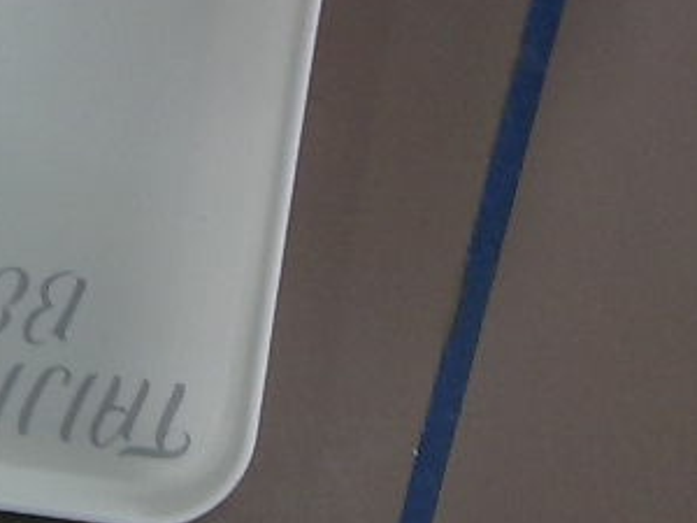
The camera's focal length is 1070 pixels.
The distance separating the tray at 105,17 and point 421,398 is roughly fifteen centimetres.
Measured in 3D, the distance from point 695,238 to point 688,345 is three centimetres.
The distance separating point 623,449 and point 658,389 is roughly two centimetres.
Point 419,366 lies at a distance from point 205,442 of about seven centimetres.
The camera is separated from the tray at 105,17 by thirty-two centimetres.
